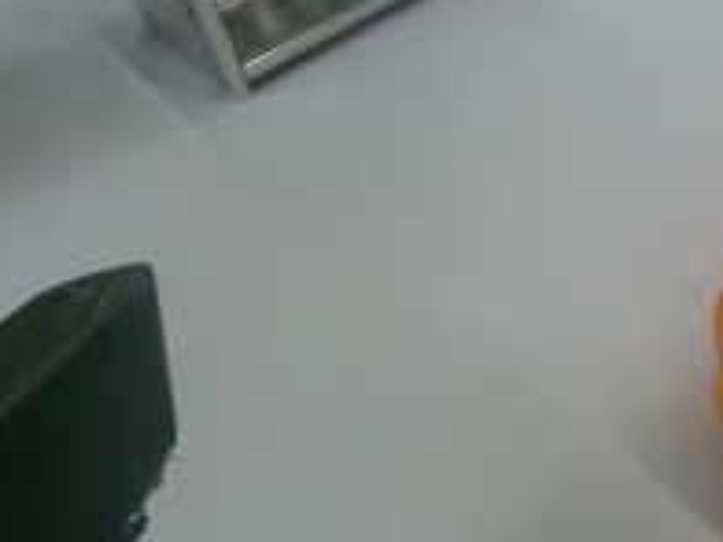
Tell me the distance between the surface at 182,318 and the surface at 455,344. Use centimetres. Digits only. 9.0
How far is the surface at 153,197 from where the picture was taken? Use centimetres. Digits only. 31.1
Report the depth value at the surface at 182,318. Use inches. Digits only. 10.3
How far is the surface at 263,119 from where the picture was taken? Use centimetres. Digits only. 32.9
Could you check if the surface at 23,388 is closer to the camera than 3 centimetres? nope
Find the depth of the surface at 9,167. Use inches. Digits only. 13.7
